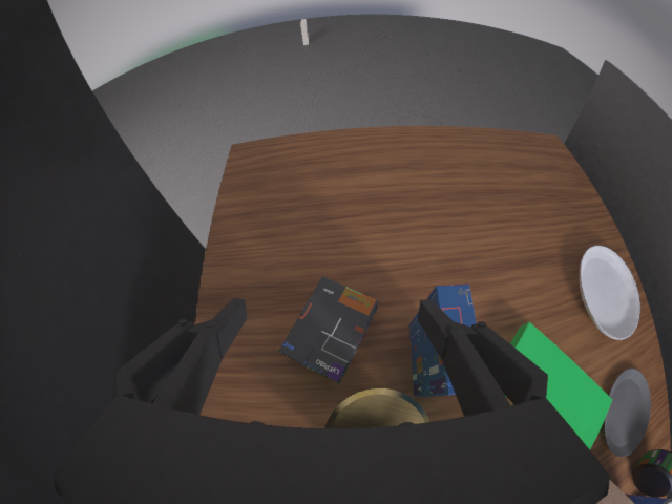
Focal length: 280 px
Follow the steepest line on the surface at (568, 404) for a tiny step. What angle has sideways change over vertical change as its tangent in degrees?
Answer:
90°
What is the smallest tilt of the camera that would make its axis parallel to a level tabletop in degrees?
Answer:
60°
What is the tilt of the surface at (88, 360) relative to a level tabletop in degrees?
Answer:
90°
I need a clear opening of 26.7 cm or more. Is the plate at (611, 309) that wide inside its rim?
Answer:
No
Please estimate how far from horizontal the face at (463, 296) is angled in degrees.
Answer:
0°
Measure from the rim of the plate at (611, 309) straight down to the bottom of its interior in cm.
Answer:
1.5 cm
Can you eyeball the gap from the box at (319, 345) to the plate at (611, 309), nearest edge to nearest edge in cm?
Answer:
29.3 cm
